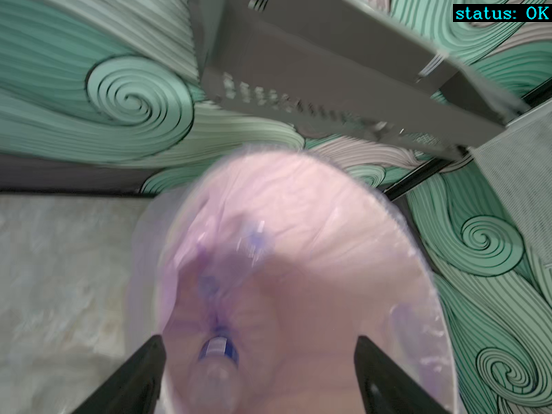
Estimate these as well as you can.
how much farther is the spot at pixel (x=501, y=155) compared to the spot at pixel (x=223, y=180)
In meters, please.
0.325 m
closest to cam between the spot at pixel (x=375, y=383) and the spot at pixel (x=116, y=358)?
the spot at pixel (x=375, y=383)
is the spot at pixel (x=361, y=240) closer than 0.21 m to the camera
no
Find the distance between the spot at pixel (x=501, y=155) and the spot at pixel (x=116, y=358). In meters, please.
0.804 m
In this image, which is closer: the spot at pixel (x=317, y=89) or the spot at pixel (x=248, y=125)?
the spot at pixel (x=317, y=89)
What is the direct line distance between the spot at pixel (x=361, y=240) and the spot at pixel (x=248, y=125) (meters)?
0.268 m
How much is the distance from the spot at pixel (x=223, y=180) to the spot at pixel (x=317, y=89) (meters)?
0.104 m
